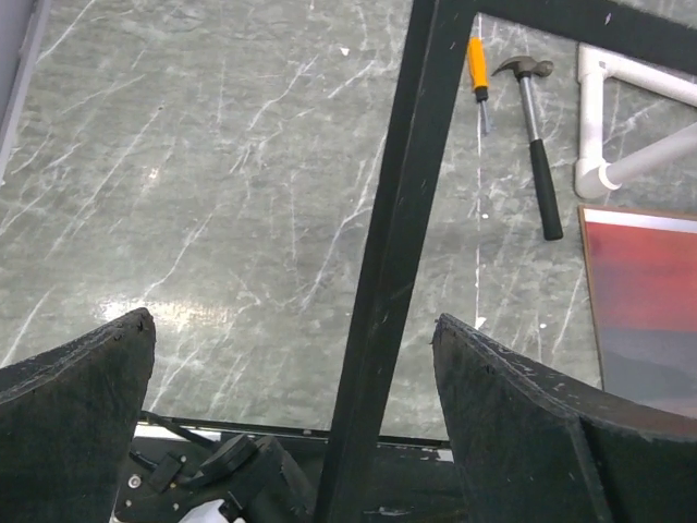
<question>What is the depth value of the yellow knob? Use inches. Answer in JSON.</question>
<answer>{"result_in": null}</answer>
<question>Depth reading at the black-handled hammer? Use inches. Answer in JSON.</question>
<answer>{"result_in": 23.5}</answer>
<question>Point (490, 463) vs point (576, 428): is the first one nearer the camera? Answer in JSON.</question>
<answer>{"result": false}</answer>
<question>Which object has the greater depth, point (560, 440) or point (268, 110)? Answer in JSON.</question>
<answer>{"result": "point (268, 110)"}</answer>
